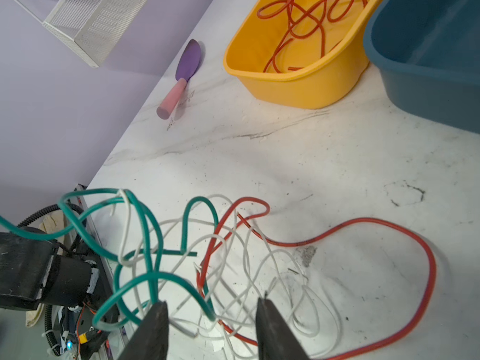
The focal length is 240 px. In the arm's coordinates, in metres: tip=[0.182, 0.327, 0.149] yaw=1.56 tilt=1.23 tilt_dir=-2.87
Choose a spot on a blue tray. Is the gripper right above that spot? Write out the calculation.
Blue tray: pixel (459, 31)
Where the gripper would land: (313, 340)
Error right in the image ≈ 0.183 m
Error up in the image ≈ 0.198 m
Image right, in the arm's axes = (cos(yaw), sin(yaw)) = (cos(1.56), sin(1.56)) = (0.011, 1.000)
Image up, in the arm's axes = (-sin(yaw), cos(yaw)) = (-1.000, 0.011)
Move = error right × image right + error up × image up = 0.183 × (0.011, 1.000) + 0.198 × (-1.000, 0.011) = (-0.196, 0.185) m
New position = tip + move = (0.182, 0.327) + (-0.196, 0.185) = (-0.014, 0.512) m
Distance to move = √((-0.196)² + 0.185²) = 0.270 m
Lined up (within 0.02 m)? 0.270 ≥ 0.02, so no
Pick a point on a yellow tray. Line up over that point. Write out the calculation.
Yellow tray: pixel (311, 87)
Where the gripper would land: (313, 340)
Error right in the image ≈ 0.064 m
Error up in the image ≈ 0.185 m
Image right, in the arm's axes = (cos(yaw), sin(yaw)) = (cos(1.56), sin(1.56)) = (0.011, 1.000)
Image up, in the arm's axes = (-sin(yaw), cos(yaw)) = (-1.000, 0.011)
Move = error right × image right + error up × image up = 0.064 × (0.011, 1.000) + 0.185 × (-1.000, 0.011) = (-0.184, 0.066) m
New position = tip + move = (0.182, 0.327) + (-0.184, 0.066) = (-0.002, 0.393) m
Distance to move = √((-0.184)² + 0.066²) = 0.195 m
Lined up to begin with (within 0.02 m)? 0.195 ≥ 0.02, so no
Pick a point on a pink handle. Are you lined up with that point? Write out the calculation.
Pink handle: pixel (167, 106)
Where the gripper would land: (313, 340)
Error right in the image ≈ -0.156 m
Error up in the image ≈ 0.339 m
Image right, in the arm's axes = (cos(yaw), sin(yaw)) = (cos(1.56), sin(1.56)) = (0.011, 1.000)
Image up, in the arm's axes = (-sin(yaw), cos(yaw)) = (-1.000, 0.011)
Move = error right × image right + error up × image up = -0.156 × (0.011, 1.000) + 0.339 × (-1.000, 0.011) = (-0.341, -0.152) m
New position = tip + move = (0.182, 0.327) + (-0.341, -0.152) = (-0.159, 0.175) m
Distance to move = √((-0.341)² + (-0.152)²) = 0.373 m
Lined up (within 0.02 m)? 0.373 ≥ 0.02, so no
